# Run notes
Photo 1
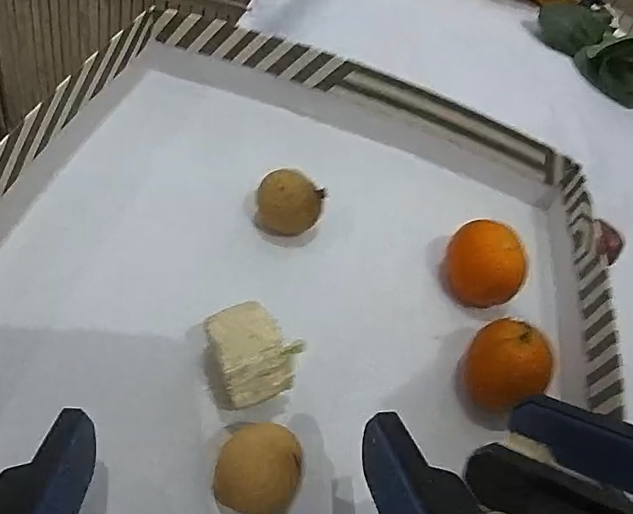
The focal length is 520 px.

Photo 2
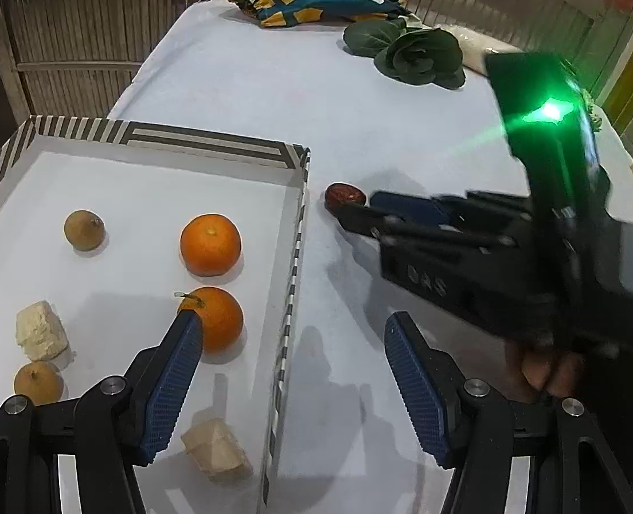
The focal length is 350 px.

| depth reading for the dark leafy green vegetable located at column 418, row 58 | 39.2cm |
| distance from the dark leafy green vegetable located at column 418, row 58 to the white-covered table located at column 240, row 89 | 24.4cm |
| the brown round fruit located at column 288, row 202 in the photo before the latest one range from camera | 18.5cm |
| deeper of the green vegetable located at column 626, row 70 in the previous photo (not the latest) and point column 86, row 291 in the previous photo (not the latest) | The green vegetable located at column 626, row 70 in the previous photo (not the latest) |
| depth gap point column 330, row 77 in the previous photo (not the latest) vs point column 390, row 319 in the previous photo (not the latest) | 4.8cm |
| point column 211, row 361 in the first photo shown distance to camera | 15.9cm |
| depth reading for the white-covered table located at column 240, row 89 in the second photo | 30.7cm |
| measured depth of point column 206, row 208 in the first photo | 19.7cm |
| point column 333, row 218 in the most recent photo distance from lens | 23.8cm |
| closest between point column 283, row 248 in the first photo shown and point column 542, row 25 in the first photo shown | Point column 283, row 248 in the first photo shown |
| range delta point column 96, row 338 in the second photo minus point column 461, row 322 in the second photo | -5.3cm |
